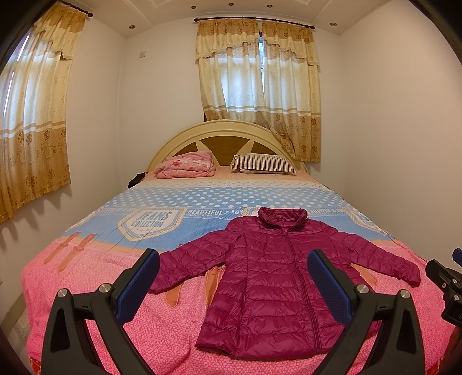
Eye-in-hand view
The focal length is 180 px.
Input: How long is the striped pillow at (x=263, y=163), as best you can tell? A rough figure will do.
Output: 0.6 meters
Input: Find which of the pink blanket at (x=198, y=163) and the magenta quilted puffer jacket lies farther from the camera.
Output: The pink blanket
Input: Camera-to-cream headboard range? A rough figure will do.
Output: 1.9 meters
